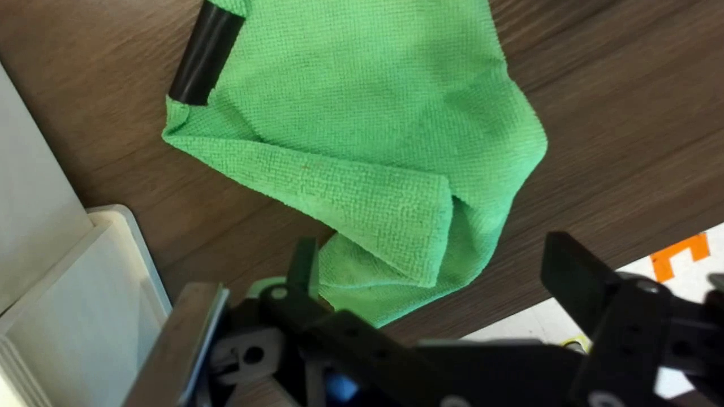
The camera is 22 centimeters above the table.
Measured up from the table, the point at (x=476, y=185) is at 6 centimeters.
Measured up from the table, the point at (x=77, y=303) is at 6 centimeters.
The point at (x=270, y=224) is 0 centimeters above the table.
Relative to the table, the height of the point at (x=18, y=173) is 3 centimeters.
